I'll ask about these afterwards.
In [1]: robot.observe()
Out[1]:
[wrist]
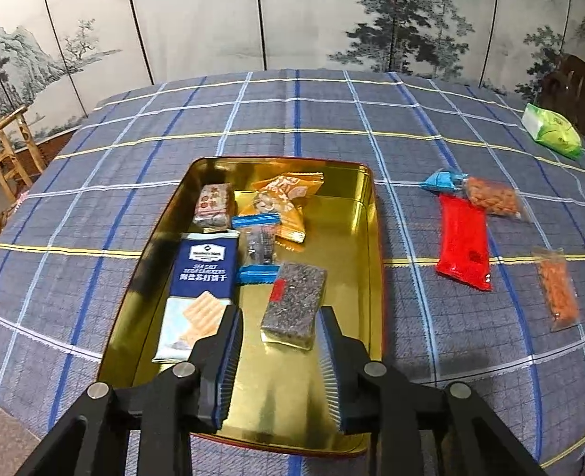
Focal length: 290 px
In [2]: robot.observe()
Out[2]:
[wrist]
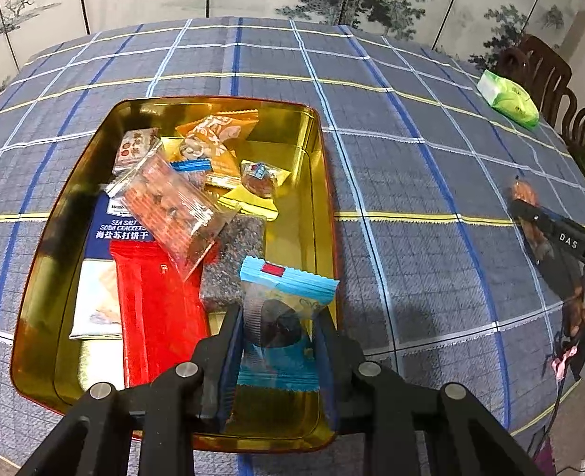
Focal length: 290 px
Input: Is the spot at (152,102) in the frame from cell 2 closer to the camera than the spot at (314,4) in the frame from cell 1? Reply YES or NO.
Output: YES
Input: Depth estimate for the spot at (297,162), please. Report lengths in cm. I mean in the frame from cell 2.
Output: 25.5 cm
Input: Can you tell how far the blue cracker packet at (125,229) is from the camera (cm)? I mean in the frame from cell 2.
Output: 17.6 cm
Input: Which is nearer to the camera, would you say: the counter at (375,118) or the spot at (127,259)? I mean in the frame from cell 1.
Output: the spot at (127,259)
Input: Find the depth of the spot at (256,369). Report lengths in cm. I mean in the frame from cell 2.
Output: 10.5 cm
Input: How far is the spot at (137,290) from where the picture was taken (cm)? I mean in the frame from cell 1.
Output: 19.5 cm
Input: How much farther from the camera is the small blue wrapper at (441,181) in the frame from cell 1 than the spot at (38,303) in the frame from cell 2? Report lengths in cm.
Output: 17.1 cm
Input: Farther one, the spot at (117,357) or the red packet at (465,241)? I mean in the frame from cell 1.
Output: the red packet at (465,241)
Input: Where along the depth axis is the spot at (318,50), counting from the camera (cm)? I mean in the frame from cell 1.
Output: 95.7 cm
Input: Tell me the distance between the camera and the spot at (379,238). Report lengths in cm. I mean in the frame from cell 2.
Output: 22.8 cm
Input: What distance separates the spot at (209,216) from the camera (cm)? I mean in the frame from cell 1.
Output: 26.1 cm
